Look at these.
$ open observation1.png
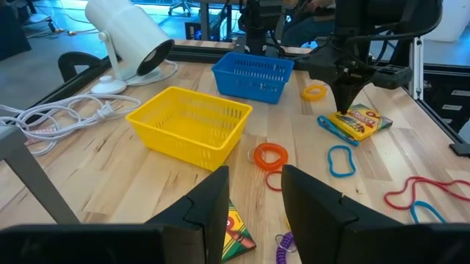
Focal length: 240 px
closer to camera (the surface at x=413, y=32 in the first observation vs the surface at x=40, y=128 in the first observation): surface at x=413, y=32 in the first observation
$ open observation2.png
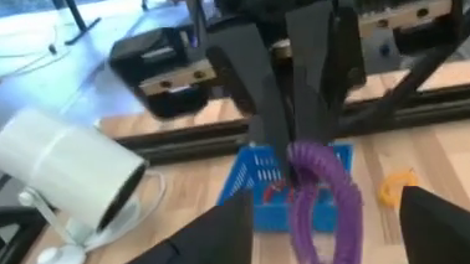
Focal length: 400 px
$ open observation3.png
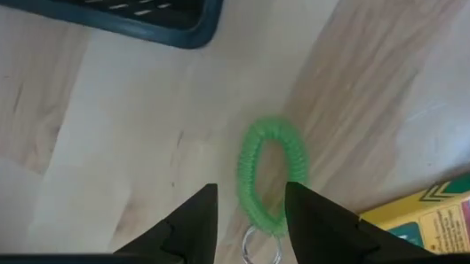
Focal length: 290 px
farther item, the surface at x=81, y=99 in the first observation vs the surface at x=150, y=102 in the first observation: surface at x=81, y=99 in the first observation
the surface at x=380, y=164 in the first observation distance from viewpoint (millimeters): 356
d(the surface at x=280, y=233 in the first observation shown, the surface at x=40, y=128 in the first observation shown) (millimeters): 410
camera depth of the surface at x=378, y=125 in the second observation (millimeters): 597
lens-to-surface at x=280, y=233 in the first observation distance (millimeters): 263
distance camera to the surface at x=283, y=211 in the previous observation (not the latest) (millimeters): 457
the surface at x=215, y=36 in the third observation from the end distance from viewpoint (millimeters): 2428
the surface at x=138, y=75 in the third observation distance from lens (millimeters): 129
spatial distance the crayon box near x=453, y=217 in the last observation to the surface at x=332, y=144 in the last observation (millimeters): 70
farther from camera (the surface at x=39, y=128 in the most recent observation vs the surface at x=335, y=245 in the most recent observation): surface at x=39, y=128 in the most recent observation
